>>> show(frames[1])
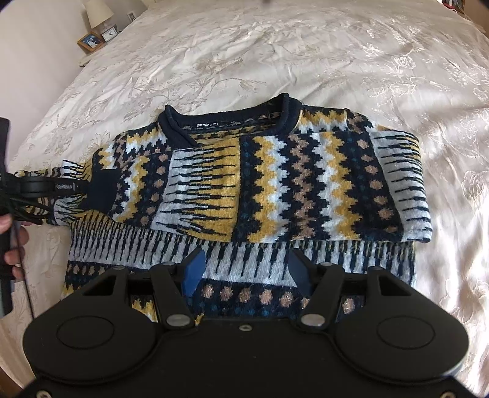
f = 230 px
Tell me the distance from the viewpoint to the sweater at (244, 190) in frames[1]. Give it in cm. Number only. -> 21.2
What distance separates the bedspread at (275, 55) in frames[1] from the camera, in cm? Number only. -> 32.7
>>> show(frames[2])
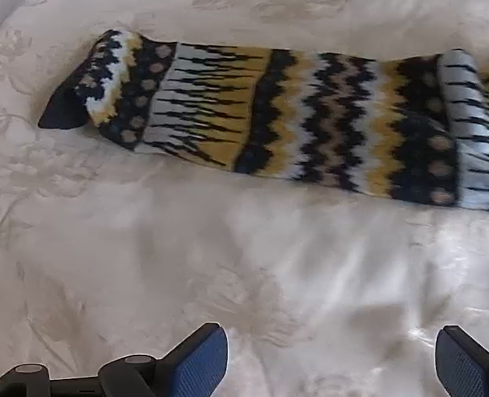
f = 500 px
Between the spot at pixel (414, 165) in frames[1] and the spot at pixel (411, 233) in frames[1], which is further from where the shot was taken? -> spot at pixel (414, 165) in frames[1]
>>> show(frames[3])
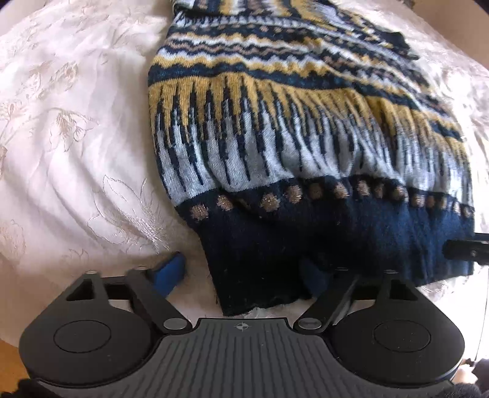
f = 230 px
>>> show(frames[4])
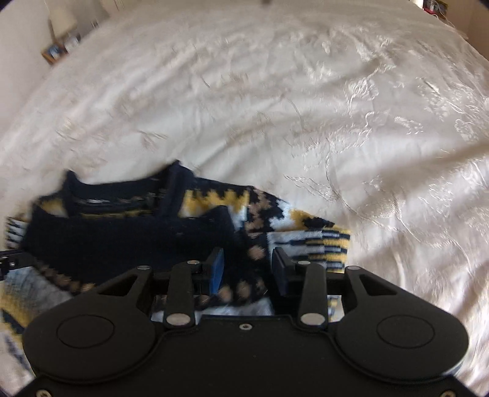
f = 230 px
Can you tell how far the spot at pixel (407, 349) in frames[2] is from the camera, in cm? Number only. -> 24.0
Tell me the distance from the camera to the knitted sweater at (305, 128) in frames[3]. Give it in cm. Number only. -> 14.1
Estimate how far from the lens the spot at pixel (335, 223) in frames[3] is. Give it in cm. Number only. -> 13.3
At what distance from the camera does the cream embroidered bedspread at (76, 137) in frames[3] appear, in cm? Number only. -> 12.4
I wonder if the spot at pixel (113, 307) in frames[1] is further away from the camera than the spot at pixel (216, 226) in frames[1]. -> No.
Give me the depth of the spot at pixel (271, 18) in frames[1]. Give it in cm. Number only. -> 44.1
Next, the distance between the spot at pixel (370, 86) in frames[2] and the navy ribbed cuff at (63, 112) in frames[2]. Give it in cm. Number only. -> 22.6
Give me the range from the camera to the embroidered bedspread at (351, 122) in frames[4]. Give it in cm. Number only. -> 21.5
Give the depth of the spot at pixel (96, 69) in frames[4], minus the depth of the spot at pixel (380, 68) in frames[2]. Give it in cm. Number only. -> 10.2
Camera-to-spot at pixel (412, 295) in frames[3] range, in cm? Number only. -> 6.6
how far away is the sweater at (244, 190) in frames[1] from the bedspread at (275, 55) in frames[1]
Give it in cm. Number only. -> 26.7
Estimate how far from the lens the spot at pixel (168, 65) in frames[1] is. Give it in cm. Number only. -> 40.3
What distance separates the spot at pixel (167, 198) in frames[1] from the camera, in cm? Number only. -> 22.4
